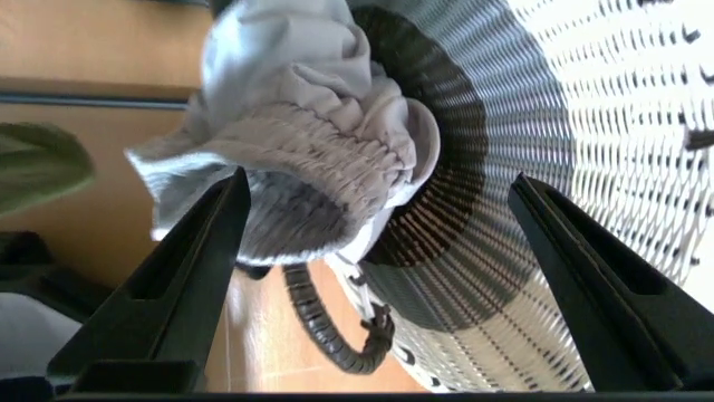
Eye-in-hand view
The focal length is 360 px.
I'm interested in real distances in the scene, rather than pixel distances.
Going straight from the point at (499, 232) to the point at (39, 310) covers 0.57m.
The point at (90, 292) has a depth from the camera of 0.42m.
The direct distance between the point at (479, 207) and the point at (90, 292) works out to 0.55m.
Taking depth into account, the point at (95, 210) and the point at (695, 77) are 0.76m apart.
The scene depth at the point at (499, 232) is 0.53m.
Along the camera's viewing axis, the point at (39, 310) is 0.36m out.
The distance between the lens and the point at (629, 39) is 0.32m.
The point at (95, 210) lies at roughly 0.57m from the camera.
